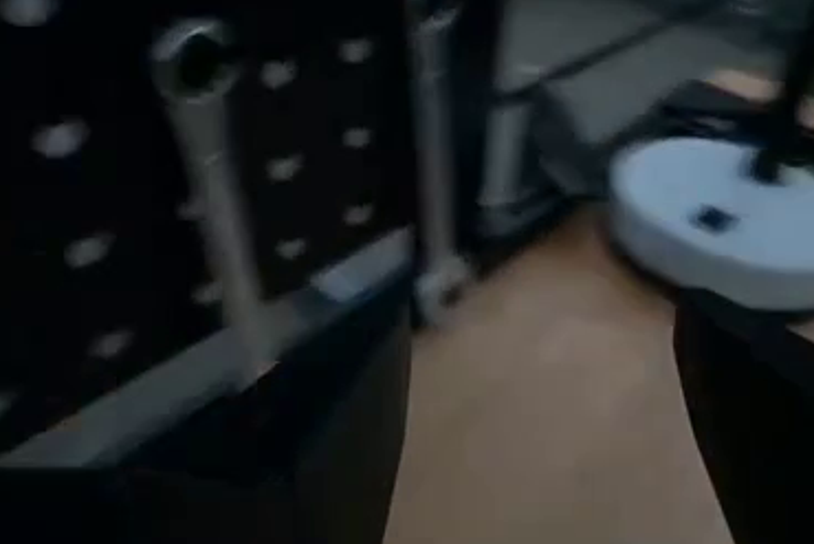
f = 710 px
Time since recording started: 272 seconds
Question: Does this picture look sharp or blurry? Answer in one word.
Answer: Blurry

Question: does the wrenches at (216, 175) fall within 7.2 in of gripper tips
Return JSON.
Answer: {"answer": true}

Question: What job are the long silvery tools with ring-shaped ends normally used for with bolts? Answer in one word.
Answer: Turning

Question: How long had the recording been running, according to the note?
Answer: 272 seconds

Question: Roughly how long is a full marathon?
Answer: A full marathon is about 42.2 kilometres long.

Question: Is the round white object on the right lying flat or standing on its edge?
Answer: It is lying flat.

